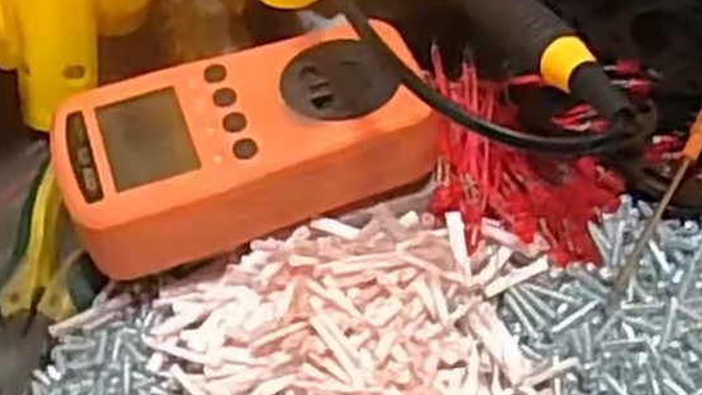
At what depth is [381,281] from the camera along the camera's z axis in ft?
1.174

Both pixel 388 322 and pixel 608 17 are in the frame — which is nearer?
pixel 388 322

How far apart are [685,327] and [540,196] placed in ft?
0.227

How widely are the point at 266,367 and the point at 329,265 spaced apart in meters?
0.043

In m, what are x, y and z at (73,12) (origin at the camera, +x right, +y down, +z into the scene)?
(-0.112, -0.075, 0.425)

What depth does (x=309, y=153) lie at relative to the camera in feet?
1.117

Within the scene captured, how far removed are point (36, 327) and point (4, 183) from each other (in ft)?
0.315

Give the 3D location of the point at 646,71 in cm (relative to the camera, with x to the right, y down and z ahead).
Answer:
(11.8, -5.0, 40.5)

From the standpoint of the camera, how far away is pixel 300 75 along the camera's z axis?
1.199 ft

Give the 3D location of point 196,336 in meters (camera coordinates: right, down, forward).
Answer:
(-0.052, 0.047, 0.346)

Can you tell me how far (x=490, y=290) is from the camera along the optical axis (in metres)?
0.357

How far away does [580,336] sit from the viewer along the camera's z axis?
33.9 centimetres

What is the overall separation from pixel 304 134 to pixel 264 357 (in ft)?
0.248

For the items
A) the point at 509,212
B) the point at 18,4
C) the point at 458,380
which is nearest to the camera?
the point at 458,380

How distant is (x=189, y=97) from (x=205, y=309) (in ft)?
0.243

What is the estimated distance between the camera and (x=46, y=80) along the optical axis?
17.02 inches

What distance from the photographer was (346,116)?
13.73 inches

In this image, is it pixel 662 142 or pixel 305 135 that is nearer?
pixel 305 135

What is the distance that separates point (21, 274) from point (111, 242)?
5.6 cm

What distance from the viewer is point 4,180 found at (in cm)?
43.5

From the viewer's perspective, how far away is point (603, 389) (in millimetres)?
327

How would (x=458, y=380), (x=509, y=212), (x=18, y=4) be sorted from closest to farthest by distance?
(x=458, y=380)
(x=509, y=212)
(x=18, y=4)
